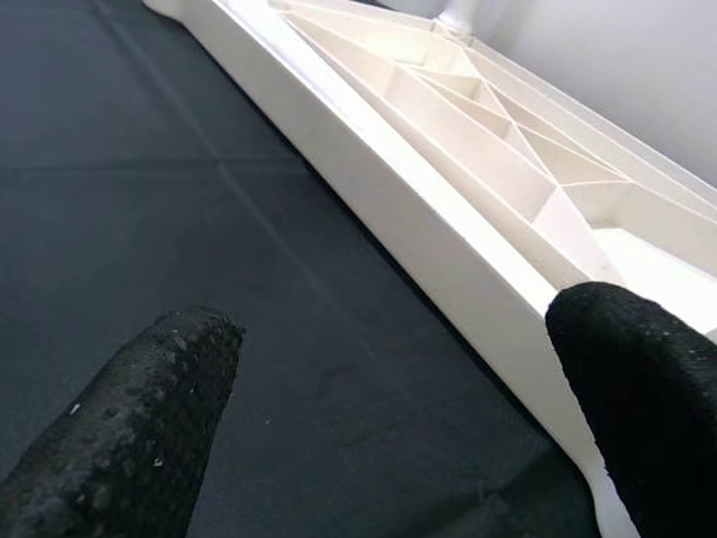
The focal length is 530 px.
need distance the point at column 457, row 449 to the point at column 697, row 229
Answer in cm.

31.6 cm.

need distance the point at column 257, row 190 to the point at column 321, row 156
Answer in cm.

5.2 cm.

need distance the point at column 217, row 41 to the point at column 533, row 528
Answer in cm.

36.1 cm.

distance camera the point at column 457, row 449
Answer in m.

0.175 m.

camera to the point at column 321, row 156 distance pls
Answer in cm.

29.6 cm.

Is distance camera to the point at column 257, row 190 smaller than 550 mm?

Yep.

